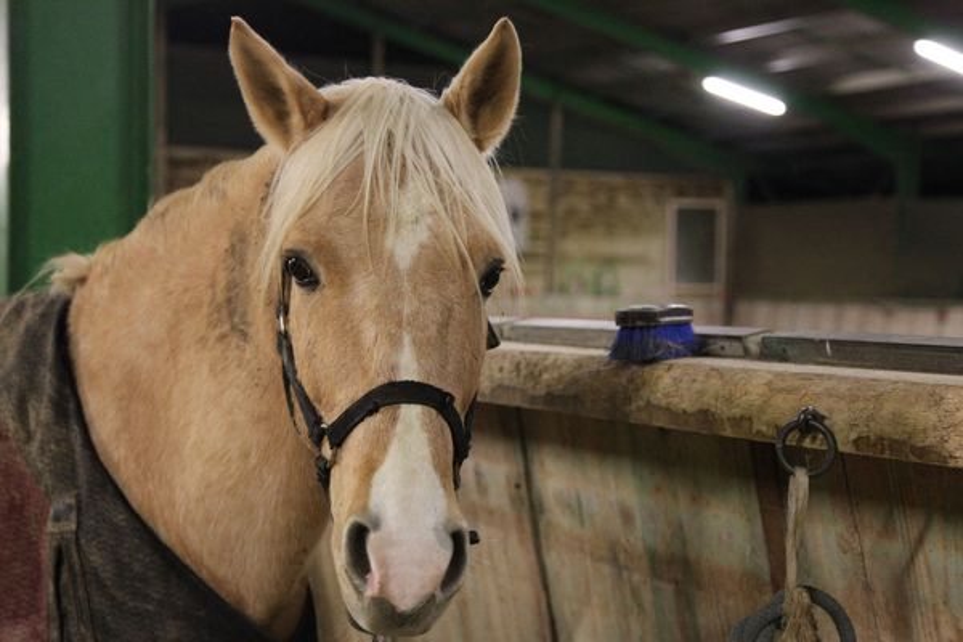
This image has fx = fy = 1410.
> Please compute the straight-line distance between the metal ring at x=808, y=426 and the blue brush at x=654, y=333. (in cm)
46
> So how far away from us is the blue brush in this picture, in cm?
251
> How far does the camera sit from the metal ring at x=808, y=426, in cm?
211
